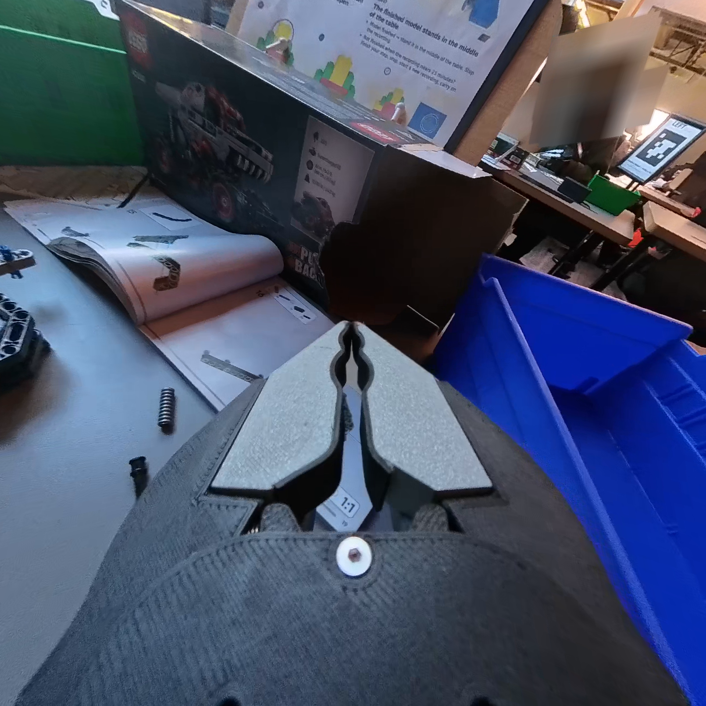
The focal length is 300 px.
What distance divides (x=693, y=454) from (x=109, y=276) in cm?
44.5

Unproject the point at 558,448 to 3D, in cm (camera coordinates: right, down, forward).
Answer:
(8.6, 4.0, 12.3)

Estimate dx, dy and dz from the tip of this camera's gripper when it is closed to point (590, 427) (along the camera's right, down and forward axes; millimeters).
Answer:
(232, 87, 136)

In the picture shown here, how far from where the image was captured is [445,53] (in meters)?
0.283

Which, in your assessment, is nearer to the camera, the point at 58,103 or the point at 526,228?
the point at 58,103

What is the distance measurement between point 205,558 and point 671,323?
0.370m

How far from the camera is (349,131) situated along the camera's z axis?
7.51 inches

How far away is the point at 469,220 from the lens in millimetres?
220

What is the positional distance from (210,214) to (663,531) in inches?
19.17

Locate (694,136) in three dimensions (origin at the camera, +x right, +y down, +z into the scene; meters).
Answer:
(1.751, -1.109, 1.518)

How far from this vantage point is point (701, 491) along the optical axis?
222 mm

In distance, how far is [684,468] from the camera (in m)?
0.234

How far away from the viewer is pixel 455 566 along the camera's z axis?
0.049m

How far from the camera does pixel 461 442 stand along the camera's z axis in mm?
75

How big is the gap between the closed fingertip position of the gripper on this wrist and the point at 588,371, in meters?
0.282

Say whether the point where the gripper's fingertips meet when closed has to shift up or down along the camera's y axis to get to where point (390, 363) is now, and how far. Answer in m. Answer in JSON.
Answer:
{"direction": "down", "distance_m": 0.018}

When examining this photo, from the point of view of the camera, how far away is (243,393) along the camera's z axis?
0.296ft

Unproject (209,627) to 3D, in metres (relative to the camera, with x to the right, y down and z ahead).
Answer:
(-0.020, 0.039, 0.042)

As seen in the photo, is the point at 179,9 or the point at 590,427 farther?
the point at 179,9

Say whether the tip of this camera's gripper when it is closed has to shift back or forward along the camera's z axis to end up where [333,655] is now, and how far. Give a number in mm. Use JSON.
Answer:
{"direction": "back", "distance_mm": 113}

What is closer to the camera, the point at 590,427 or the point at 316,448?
the point at 316,448

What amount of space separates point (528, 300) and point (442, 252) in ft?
0.273

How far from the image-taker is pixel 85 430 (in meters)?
0.161

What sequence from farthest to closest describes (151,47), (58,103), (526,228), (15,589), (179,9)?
(526,228) > (179,9) > (58,103) > (151,47) > (15,589)

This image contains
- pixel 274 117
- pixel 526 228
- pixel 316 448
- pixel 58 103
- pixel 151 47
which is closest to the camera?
pixel 316 448

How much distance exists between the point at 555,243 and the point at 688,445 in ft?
11.996

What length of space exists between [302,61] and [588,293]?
37.9 cm
